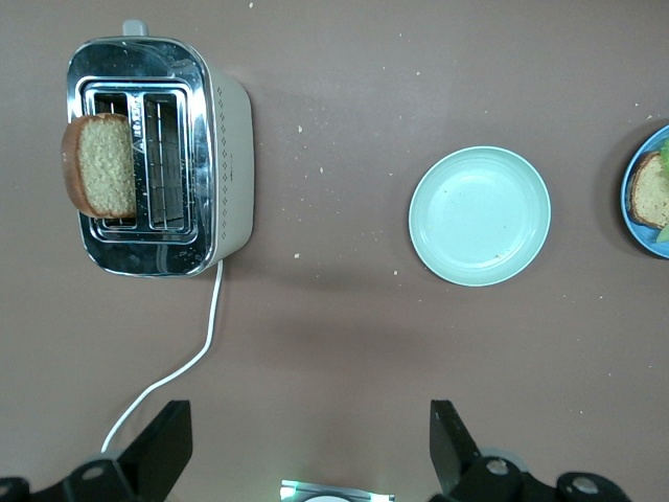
1. I need to know whether the bread slice at column 98, row 172 is less than 20 cm from the hand's fingertips. Write 1 for yes and 0 for no.
0
2. How much left-right adjustment before the fingers are lined up with the toaster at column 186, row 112? Give it in centimeters. Roughly is fine.
14 cm to the left to line up with the toaster.
3. From the fingertips, how far forward (along the gripper axis) is the toaster? Give it in centimeters. Roughly is fine.
The toaster: 26 cm.
